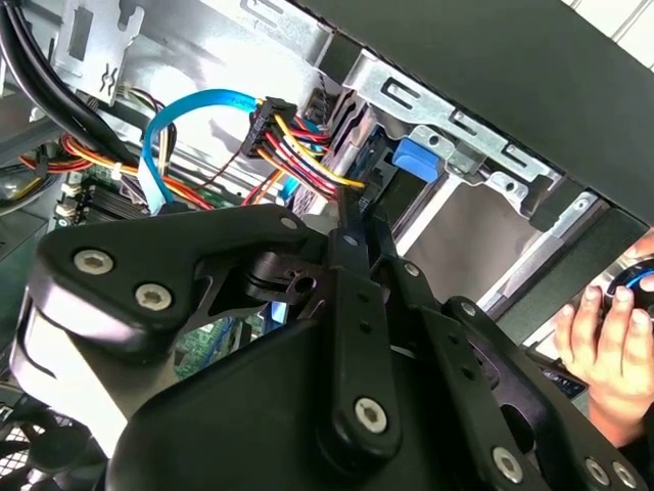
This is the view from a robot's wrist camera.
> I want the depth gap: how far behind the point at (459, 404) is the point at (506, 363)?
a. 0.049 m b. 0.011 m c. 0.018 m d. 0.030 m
d. 0.030 m
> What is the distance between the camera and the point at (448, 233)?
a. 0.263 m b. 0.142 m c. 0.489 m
a. 0.263 m
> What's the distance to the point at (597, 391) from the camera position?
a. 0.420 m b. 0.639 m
a. 0.420 m
